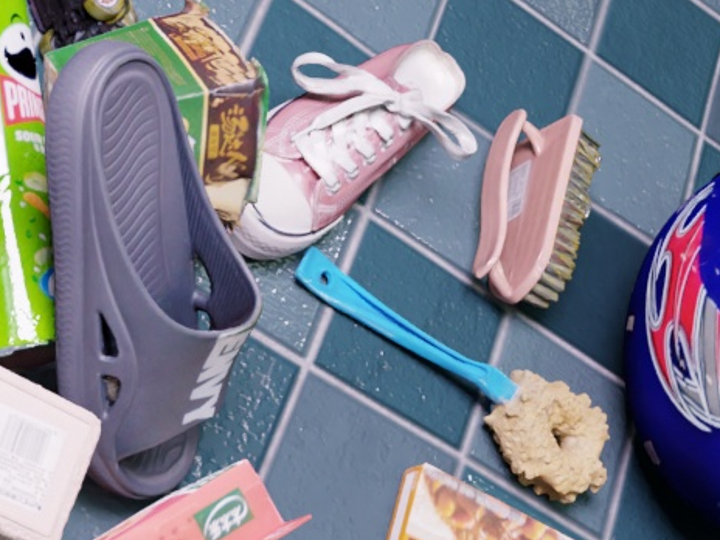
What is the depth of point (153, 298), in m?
0.72
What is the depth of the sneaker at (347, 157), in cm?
93.8
